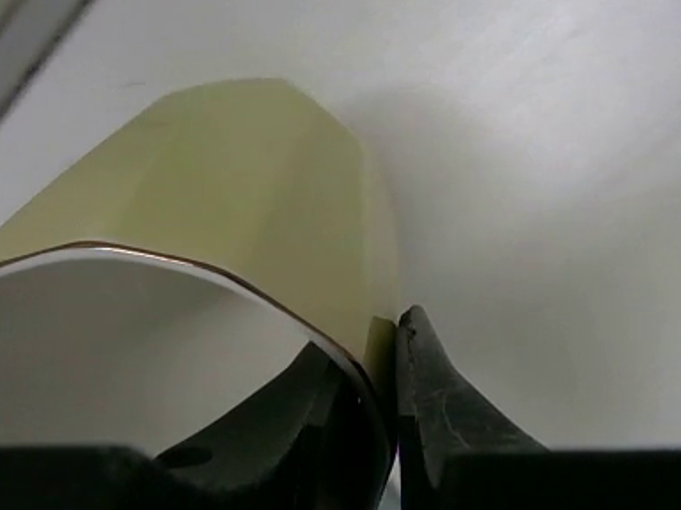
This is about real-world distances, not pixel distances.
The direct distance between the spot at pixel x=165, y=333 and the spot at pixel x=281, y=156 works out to 0.053 m.
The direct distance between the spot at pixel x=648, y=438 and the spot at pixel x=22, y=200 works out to 0.296 m.
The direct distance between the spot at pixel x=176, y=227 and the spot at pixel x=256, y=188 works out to 0.026 m.
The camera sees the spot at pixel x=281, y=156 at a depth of 0.156 m.
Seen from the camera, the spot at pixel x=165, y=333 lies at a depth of 0.174 m.
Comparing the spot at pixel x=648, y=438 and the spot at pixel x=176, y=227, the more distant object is the spot at pixel x=648, y=438.
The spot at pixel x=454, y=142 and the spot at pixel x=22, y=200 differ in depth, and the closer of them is the spot at pixel x=454, y=142.
